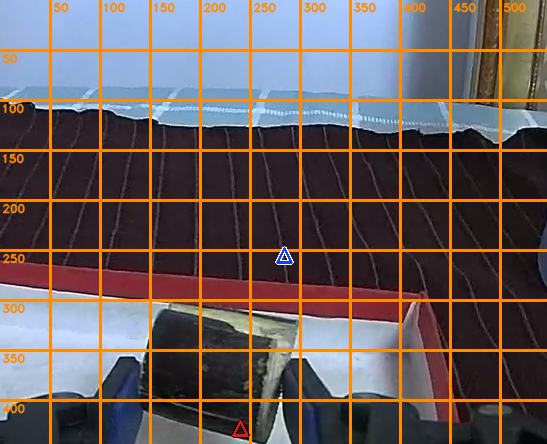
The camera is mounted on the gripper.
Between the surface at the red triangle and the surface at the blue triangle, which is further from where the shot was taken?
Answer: surface at the blue triangle
